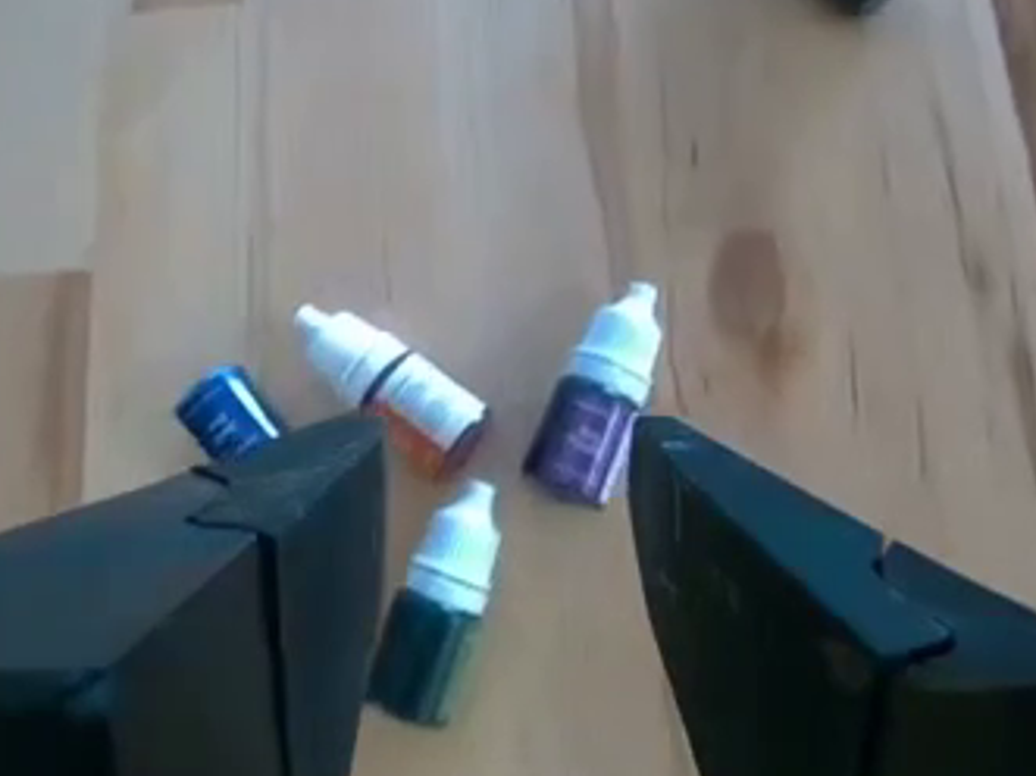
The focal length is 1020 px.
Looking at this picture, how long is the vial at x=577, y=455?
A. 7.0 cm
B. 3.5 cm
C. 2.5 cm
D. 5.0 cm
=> D.
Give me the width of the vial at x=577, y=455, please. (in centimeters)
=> 1.7 cm
